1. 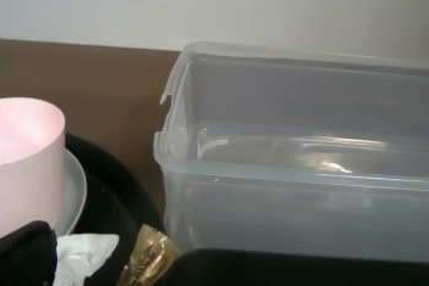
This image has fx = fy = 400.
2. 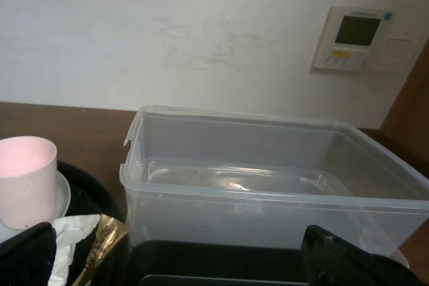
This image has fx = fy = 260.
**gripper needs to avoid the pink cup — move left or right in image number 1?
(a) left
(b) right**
b

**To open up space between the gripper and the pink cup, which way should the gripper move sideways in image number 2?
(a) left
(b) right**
b

